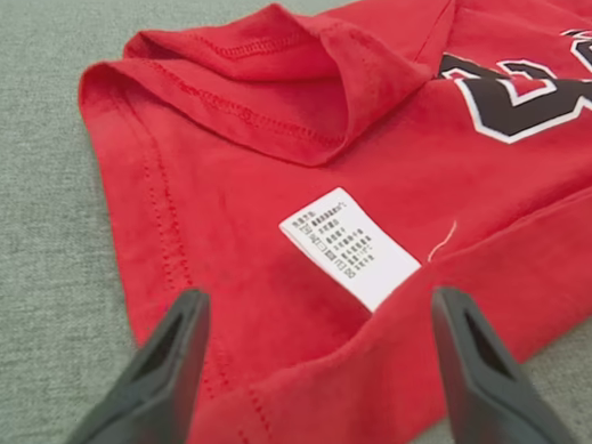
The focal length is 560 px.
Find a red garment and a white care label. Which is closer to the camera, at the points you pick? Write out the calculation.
Red garment: at (559, 119), depth ≈ 21.6 cm
White care label: at (331, 229), depth ≈ 14.5 cm
Comparison: 14.5 < 21.6
Answer: white care label
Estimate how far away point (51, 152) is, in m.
0.187
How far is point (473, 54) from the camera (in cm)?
27.6
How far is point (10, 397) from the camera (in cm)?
12.9
